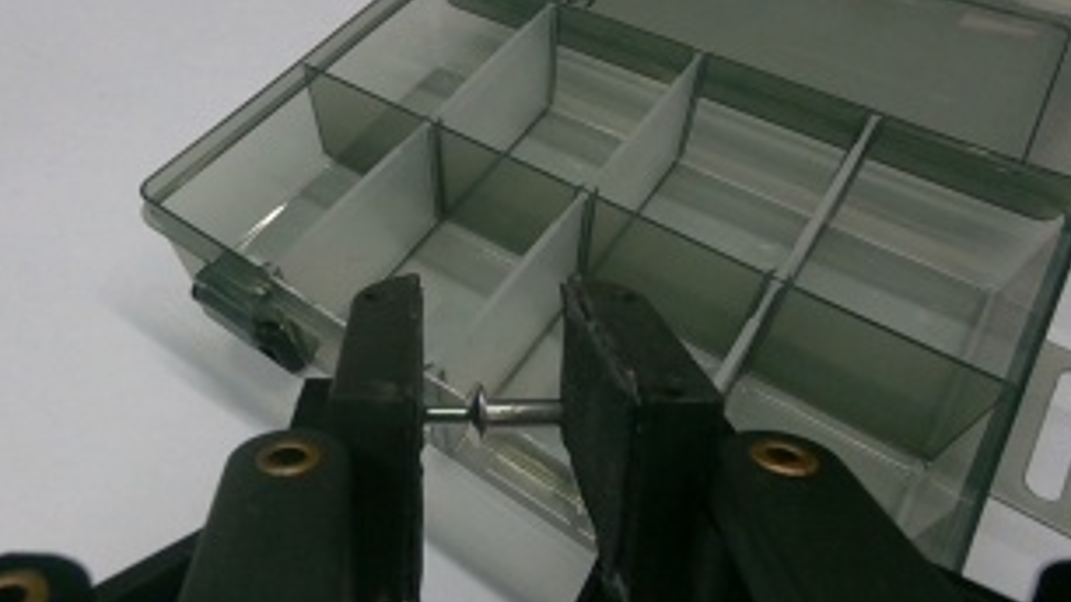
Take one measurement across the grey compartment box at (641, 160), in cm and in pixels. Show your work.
Physical span ≈ 19.7 cm
Endpoints: (304, 58), (1058, 287)
Span in pixels = √((1058 − 304)² + (287 − 58)²) = 788 px
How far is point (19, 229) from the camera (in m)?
0.251
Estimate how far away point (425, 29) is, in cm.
26.5
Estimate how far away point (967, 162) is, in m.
0.185
